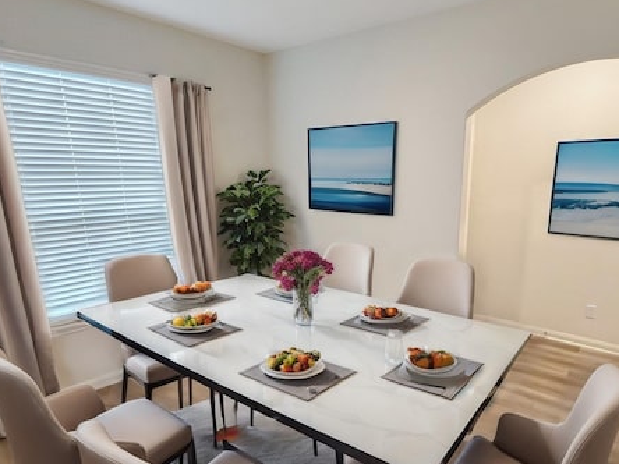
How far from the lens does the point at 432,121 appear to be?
287 centimetres

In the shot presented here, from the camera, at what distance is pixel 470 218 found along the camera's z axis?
3.97 meters

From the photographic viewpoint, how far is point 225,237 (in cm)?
385

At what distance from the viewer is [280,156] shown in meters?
4.00

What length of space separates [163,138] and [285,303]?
1.79 metres

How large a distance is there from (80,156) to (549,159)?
12.3 ft

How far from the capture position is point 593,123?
3.14 meters

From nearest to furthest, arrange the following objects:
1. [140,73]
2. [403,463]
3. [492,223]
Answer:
[403,463]
[140,73]
[492,223]

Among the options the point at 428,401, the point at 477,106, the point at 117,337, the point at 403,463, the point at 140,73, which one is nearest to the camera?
the point at 403,463

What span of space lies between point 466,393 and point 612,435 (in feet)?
1.40

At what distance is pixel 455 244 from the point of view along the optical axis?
2.83 metres

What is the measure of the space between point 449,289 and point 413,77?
1.64m

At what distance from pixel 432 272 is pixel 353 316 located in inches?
24.9

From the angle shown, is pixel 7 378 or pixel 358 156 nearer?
pixel 7 378

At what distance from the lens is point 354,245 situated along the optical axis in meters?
2.75

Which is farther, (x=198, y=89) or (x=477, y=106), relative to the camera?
(x=198, y=89)

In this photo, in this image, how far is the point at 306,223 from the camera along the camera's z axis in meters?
3.86

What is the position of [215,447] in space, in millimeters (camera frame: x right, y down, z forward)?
(-523, 1234, 2257)

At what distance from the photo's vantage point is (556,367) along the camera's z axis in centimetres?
290

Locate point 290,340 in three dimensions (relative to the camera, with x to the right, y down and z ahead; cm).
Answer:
(-7, 48, 172)

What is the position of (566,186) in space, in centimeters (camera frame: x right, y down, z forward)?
(228, -41, 327)

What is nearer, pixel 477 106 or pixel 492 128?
pixel 477 106

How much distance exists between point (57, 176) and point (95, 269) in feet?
2.25
